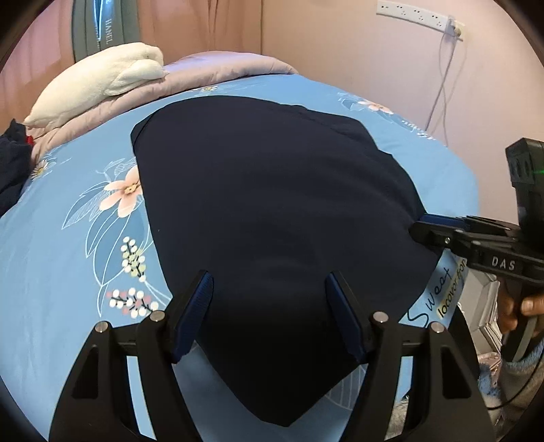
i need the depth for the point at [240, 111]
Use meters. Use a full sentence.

The distance from the camera to the point at [240, 111] is 0.215 m.

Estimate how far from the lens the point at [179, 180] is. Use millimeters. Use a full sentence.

Along the camera's viewing axis, the point at [179, 180] is 160 mm out.

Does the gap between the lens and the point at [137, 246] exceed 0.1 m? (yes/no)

Yes

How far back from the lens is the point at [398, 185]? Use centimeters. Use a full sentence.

The z-distance from the camera to the point at [398, 185] is 17.5 cm.

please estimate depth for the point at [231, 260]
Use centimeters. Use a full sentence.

The point at [231, 260] lies at roughly 12.5 cm from the camera.

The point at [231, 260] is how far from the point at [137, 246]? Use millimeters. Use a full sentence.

The straight-line distance between the point at [137, 246] and the point at [231, 260] is 110 mm.

